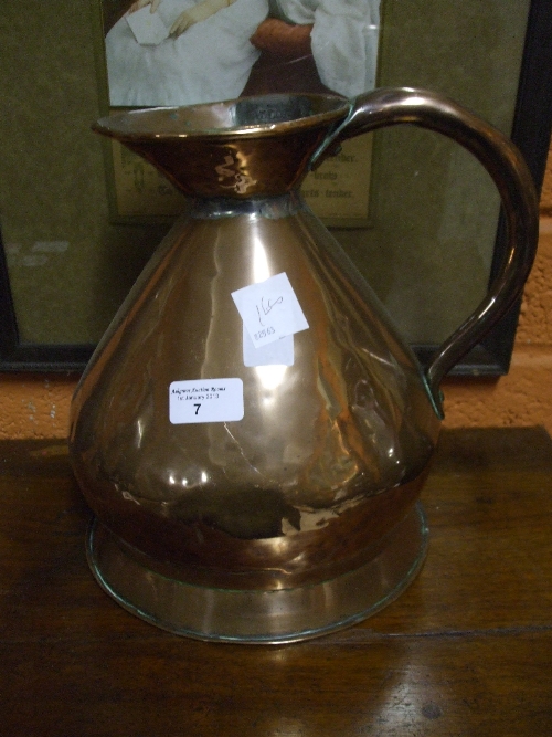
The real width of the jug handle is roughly 12.1 cm.
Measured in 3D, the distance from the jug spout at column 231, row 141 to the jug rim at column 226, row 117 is 10.2 cm.
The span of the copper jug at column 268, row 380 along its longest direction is 29.4 cm.
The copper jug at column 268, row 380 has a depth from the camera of 52.9 cm.
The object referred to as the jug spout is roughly 13.0 cm long.
